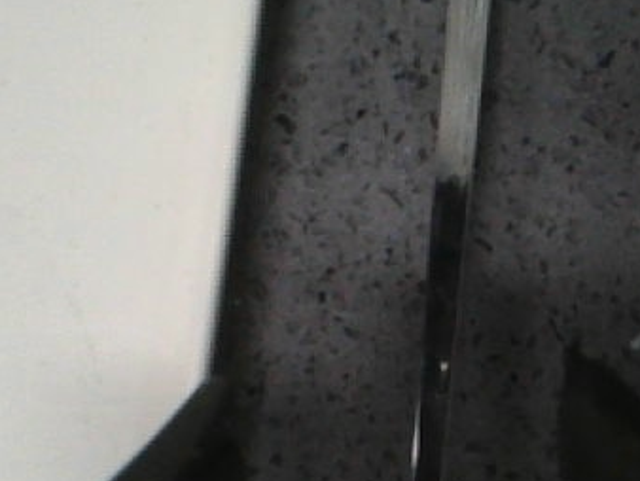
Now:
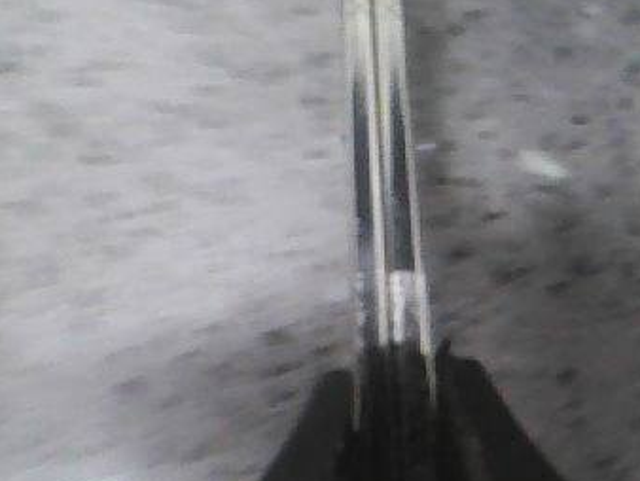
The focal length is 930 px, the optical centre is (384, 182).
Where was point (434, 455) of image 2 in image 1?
moved
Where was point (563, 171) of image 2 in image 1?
out of view
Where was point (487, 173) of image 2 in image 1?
out of view
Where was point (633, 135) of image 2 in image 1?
out of view
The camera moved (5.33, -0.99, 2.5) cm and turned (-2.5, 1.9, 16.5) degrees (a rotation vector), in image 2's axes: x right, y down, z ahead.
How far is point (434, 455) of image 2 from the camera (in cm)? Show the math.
Same point in image 1: it moved, so can't triangulate
Depth ≈ 11.2 cm
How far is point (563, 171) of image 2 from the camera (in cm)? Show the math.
Same point in image 1: out of view, so can't triangulate
Depth ≈ 14.5 cm
